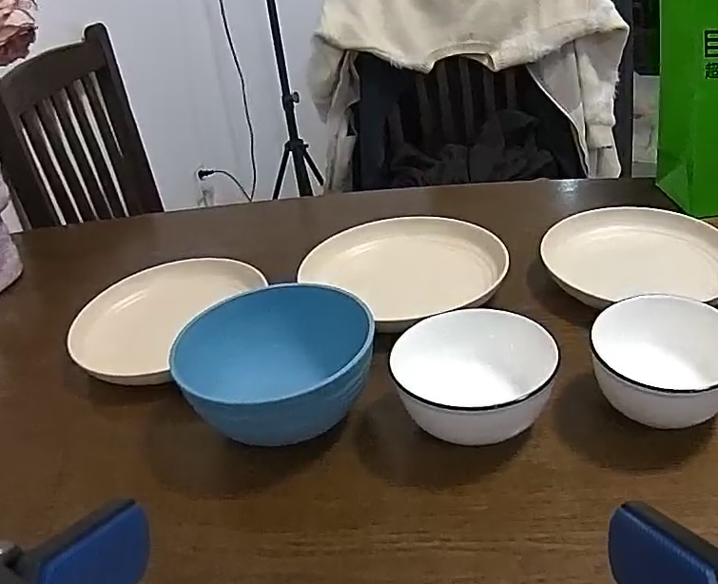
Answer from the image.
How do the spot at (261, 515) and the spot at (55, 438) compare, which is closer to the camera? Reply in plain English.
Going with the spot at (261, 515).

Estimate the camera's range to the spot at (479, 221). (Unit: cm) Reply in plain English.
Somewhere near 79.5 cm.

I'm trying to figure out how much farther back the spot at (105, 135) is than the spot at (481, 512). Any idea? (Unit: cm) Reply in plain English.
It's 88.0 cm deeper.

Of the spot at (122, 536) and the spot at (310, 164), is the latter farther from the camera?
yes

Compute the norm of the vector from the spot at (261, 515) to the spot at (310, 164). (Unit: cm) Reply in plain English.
roughly 166.8 cm

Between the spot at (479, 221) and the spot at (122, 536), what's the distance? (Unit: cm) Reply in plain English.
That's roughly 71.2 cm.

